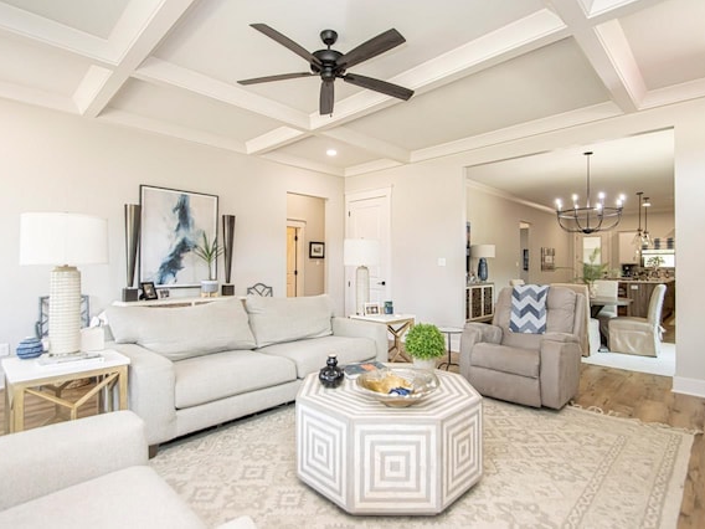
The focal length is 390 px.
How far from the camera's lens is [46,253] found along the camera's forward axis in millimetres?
1893

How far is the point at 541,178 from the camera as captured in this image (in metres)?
7.03

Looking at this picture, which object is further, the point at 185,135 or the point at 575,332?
the point at 185,135

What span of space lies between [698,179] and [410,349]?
316 cm

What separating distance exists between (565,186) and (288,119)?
240 inches

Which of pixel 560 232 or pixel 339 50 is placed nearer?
pixel 339 50

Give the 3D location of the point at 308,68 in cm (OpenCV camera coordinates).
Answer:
(-37, -165, 330)

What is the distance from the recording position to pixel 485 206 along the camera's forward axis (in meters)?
7.86

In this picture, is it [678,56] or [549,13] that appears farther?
[678,56]

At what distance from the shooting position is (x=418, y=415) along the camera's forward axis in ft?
5.78

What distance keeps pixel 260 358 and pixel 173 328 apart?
66cm

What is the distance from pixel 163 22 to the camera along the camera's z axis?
7.74 feet

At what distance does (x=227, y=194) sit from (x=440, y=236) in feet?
9.42

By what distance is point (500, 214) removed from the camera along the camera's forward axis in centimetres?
838

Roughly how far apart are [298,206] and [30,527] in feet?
22.8

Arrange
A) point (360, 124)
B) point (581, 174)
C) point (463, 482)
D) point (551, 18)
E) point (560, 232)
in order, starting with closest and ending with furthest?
point (463, 482)
point (551, 18)
point (360, 124)
point (581, 174)
point (560, 232)

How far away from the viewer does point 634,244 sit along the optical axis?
10.8m

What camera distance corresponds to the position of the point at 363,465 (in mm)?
1727

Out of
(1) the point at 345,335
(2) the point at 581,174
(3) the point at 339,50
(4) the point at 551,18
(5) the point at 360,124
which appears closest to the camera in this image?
(4) the point at 551,18

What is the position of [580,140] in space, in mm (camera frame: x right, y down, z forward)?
(2338, -1270, 4072)

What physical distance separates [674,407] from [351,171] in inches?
193

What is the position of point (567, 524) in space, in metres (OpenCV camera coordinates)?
(0.94, 1.14, 1.73)

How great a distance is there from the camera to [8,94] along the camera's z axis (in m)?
3.44
